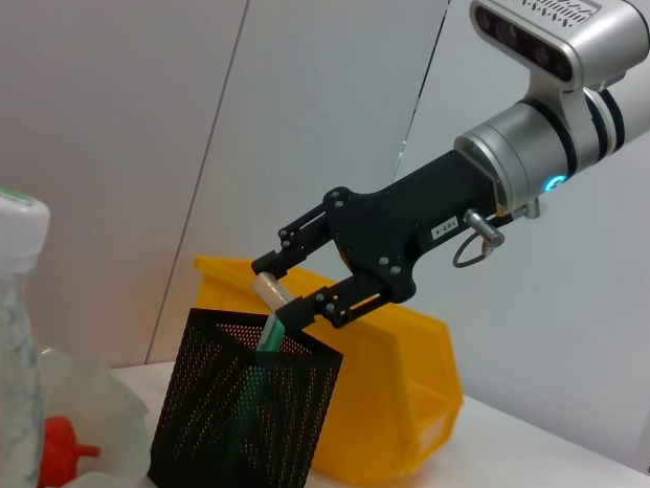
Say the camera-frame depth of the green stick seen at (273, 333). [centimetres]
39.6 cm.

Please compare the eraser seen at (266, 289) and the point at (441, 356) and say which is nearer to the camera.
The eraser seen at (266, 289).

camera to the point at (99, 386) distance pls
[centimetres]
38.7 cm.

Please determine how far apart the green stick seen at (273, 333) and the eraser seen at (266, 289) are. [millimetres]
28 mm.

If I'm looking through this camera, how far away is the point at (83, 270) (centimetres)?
50.2 cm.

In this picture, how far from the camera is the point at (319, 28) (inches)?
26.3 in.

